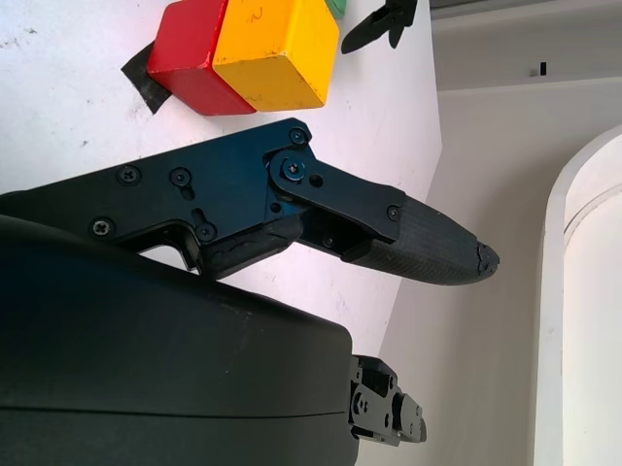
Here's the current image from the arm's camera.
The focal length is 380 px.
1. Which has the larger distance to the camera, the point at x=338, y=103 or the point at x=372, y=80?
The point at x=372, y=80
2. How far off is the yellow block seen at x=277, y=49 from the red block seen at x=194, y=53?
About 5.3 cm
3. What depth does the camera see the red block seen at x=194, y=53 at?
About 20.2 cm
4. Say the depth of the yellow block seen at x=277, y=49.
About 17.8 cm
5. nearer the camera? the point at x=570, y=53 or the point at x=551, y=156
The point at x=551, y=156
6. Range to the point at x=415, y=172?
About 81.6 cm
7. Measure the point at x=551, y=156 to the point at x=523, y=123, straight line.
About 17.0 cm
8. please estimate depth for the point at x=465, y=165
About 117.0 cm
